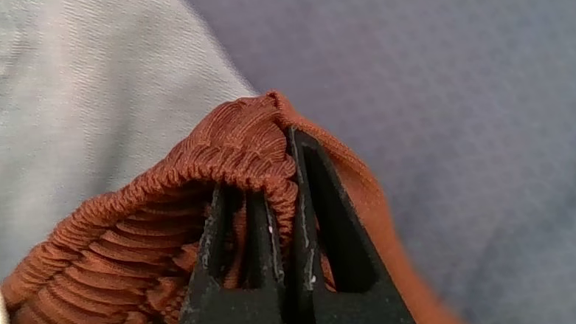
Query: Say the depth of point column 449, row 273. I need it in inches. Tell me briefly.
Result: Point column 449, row 273 is at a depth of 7.9in.
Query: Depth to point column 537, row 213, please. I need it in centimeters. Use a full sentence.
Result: In camera coordinates, point column 537, row 213 has a depth of 20.0cm.
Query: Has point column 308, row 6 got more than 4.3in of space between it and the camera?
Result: yes
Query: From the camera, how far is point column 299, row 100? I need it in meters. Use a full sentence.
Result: Seen from the camera, point column 299, row 100 lies at a depth of 0.199m.
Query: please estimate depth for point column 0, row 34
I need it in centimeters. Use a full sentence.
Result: Seen from the camera, point column 0, row 34 lies at a depth of 18.9cm.
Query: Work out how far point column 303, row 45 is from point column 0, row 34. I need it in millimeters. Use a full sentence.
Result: In the real scene, point column 303, row 45 and point column 0, row 34 are separated by 130mm, point to point.
